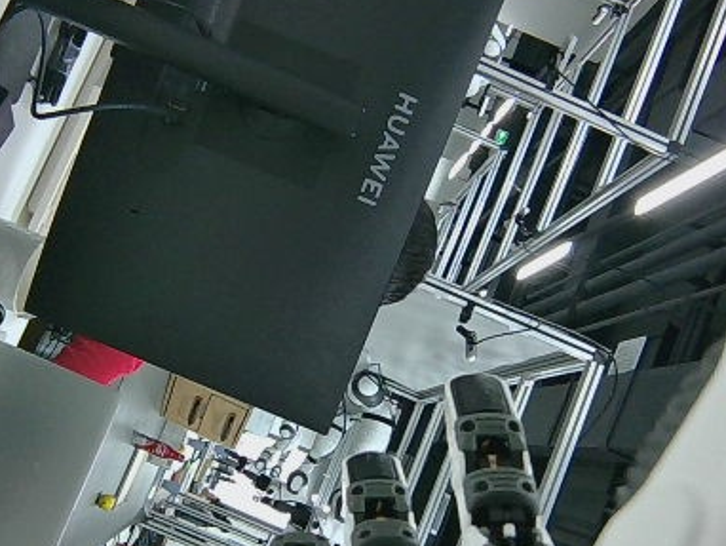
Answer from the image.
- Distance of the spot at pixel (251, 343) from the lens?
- 81.0 centimeters
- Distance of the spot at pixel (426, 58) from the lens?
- 82.3 centimeters
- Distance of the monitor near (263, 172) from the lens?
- 81.4 centimeters
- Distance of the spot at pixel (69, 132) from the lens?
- 107.8 centimeters
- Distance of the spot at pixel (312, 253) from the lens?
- 81.2 centimeters
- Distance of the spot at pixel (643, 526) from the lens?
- 8.7 centimeters
